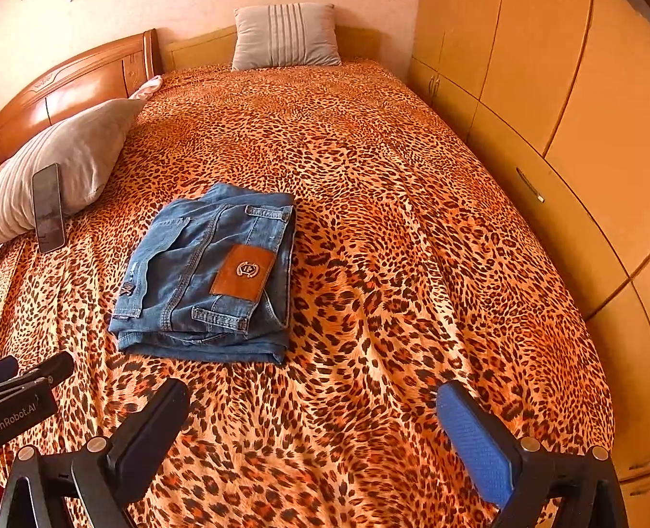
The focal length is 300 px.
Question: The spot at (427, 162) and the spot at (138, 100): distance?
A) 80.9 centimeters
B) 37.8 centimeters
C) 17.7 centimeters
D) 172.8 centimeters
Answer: A

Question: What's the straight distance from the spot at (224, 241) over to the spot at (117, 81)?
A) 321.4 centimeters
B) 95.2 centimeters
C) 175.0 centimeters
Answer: C

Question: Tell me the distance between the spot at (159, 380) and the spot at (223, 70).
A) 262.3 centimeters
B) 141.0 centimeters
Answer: B

